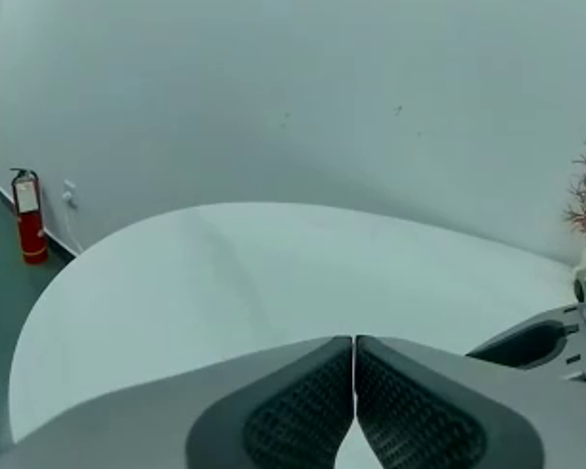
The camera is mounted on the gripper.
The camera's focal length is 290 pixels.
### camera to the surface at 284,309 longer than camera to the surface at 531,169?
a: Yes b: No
b: No

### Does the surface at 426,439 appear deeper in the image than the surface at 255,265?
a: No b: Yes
a: No

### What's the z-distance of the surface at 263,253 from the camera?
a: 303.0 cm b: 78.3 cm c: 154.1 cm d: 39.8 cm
d: 39.8 cm

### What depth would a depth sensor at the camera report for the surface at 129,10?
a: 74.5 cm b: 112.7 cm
a: 74.5 cm

